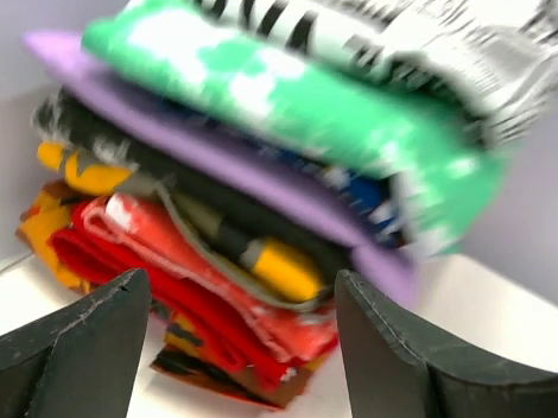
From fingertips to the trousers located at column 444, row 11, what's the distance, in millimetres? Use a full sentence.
The Euclidean distance from the gripper fingertips to the trousers located at column 444, row 11 is 331 mm.
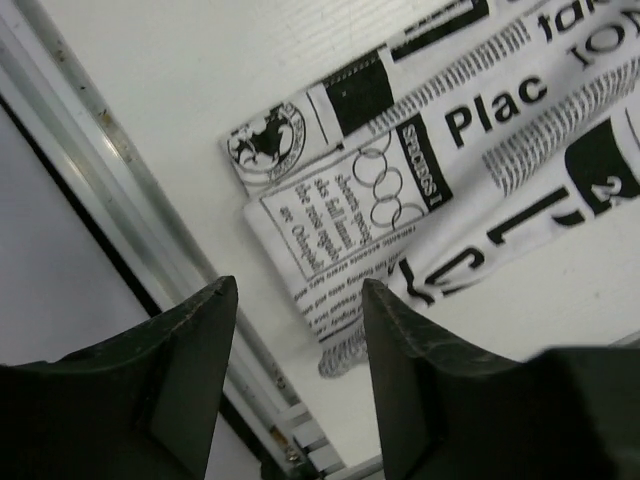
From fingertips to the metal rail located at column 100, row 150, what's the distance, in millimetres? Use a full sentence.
The Euclidean distance from the gripper fingertips to the metal rail located at column 100, row 150 is 144 mm.
